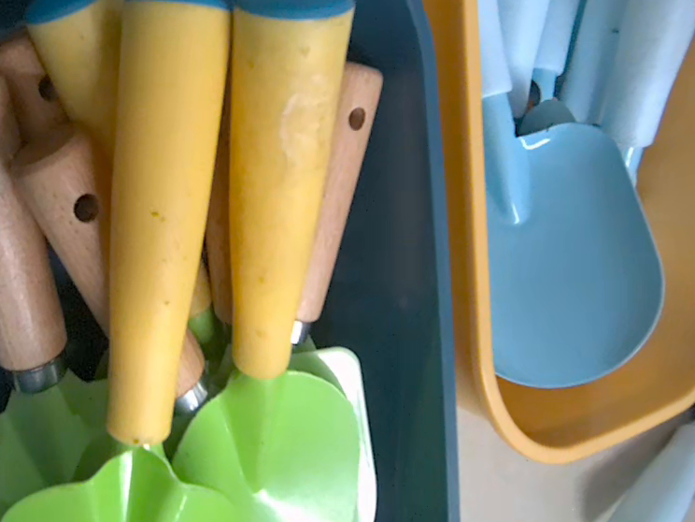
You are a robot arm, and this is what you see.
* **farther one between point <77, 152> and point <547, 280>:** point <547, 280>
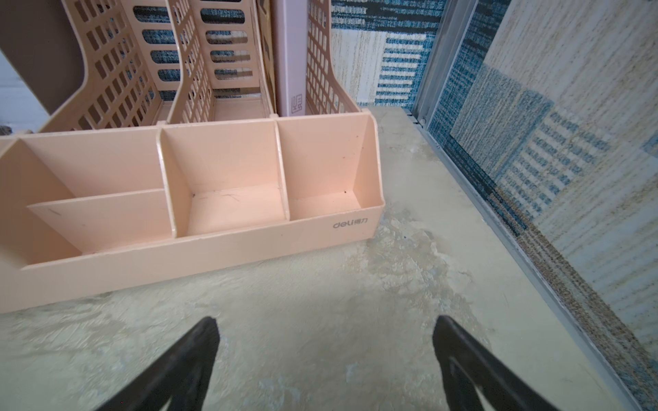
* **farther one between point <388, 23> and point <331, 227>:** point <388, 23>
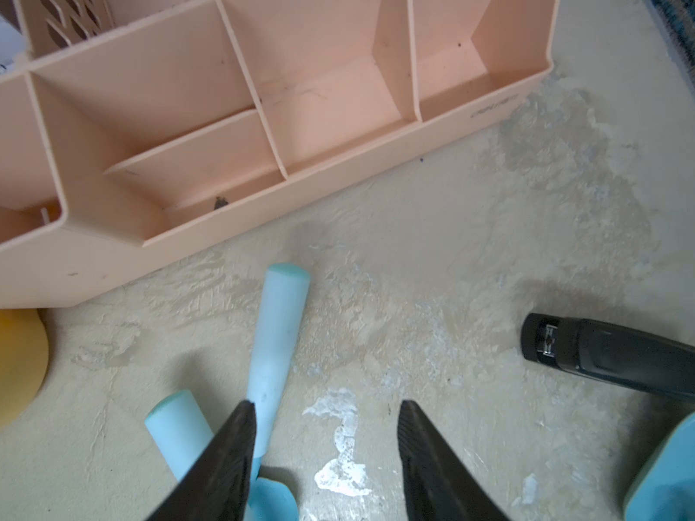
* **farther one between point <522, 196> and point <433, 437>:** point <522, 196>
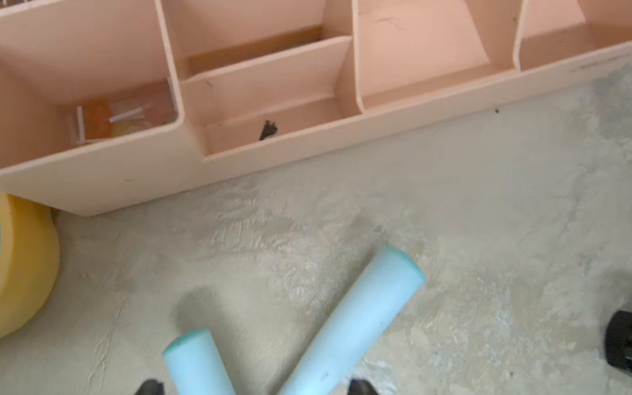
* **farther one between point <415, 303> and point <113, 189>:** point <415, 303>
